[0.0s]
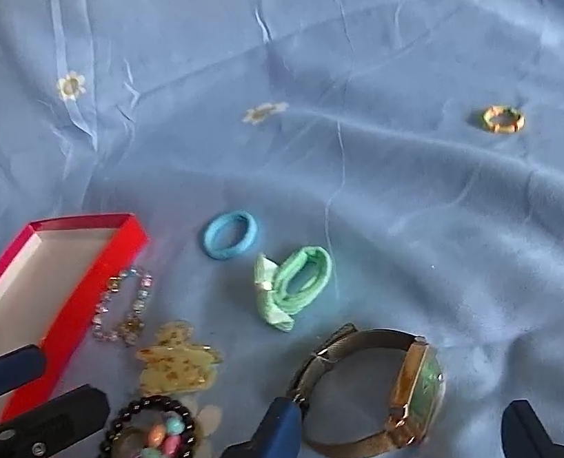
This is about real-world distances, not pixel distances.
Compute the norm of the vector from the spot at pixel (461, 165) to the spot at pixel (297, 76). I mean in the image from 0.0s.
roughly 244 mm
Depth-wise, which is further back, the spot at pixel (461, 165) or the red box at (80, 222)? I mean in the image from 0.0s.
the red box at (80, 222)
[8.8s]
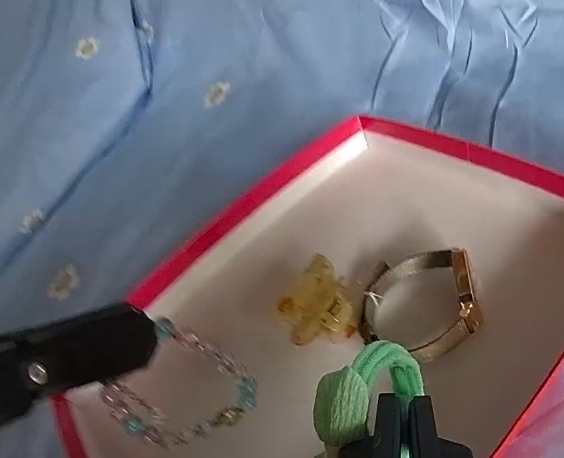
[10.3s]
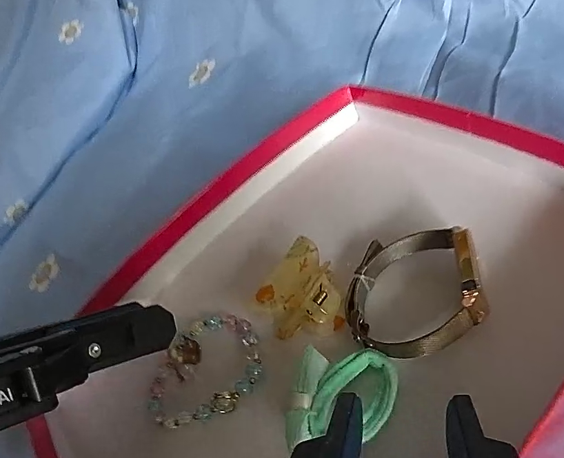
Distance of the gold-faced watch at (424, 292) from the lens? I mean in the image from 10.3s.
roughly 171 mm
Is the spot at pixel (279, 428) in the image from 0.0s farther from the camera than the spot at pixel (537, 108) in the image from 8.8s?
no
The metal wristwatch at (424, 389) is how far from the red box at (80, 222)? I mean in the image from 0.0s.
roughly 354 mm
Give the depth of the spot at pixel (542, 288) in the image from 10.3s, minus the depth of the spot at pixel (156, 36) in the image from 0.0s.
-359 mm
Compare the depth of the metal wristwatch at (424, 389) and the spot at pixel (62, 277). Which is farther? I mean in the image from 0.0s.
the spot at pixel (62, 277)
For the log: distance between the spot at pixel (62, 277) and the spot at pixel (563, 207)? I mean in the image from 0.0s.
roughly 393 mm
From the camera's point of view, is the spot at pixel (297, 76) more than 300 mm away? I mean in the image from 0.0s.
yes
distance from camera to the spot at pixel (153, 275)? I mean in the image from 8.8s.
roughly 256 mm
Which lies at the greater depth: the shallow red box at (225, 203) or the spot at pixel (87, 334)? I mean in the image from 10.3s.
the shallow red box at (225, 203)
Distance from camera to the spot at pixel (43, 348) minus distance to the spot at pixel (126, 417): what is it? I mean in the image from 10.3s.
roughly -67 mm
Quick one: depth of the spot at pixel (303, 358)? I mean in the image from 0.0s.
roughly 185 mm
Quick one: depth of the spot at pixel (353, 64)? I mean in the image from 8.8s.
roughly 426 mm
